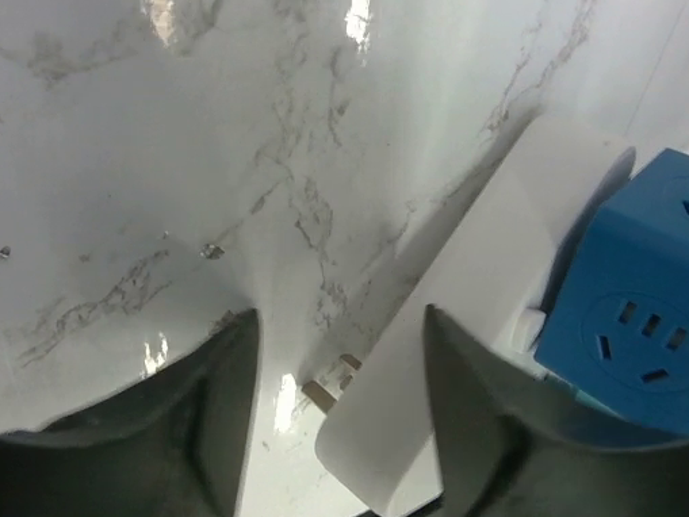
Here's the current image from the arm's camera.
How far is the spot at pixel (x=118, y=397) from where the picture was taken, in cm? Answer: 9
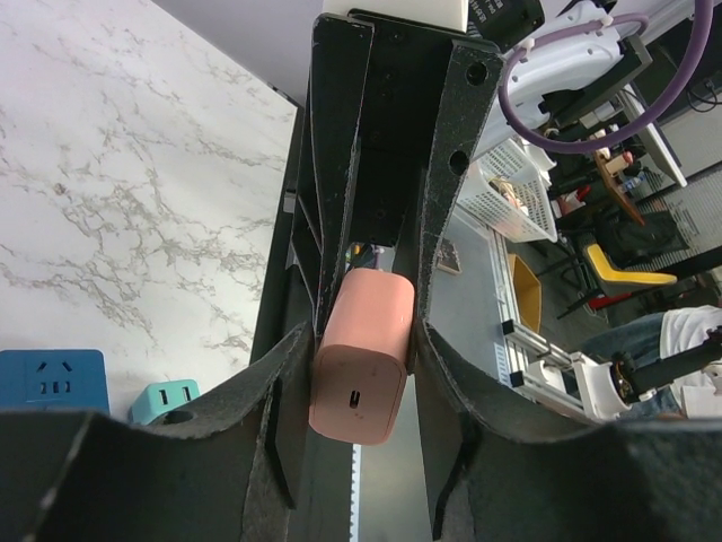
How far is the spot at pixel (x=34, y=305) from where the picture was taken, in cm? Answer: 36
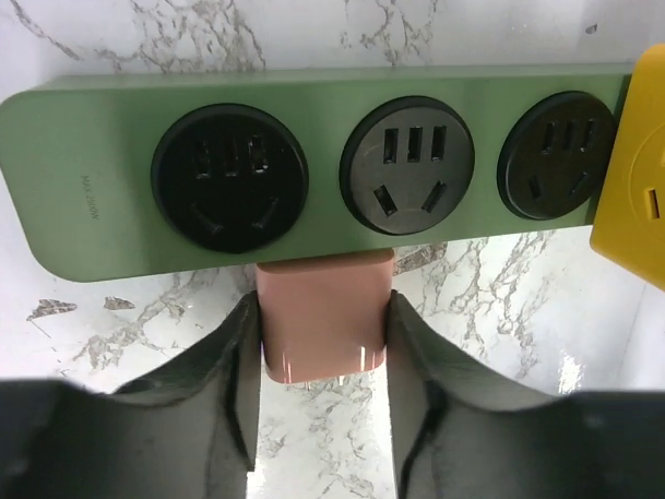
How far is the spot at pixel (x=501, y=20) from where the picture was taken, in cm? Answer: 13
